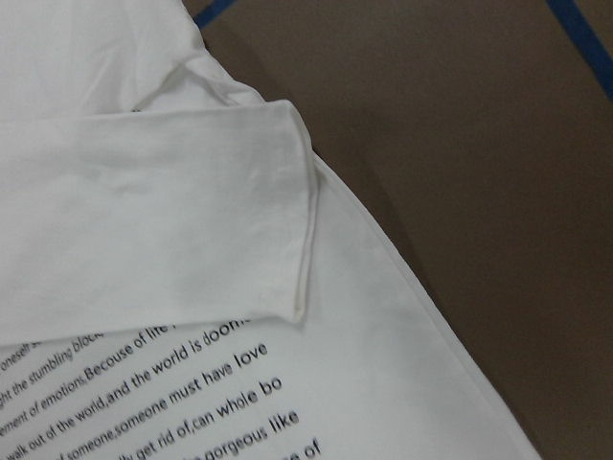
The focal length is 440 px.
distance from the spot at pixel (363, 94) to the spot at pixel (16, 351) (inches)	12.8
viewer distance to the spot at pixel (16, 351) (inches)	13.6
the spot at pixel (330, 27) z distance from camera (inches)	10.1
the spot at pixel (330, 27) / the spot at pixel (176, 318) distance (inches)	8.1
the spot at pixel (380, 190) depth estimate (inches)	9.8
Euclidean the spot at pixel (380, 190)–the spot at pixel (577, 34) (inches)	4.8
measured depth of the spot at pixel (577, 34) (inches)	8.4
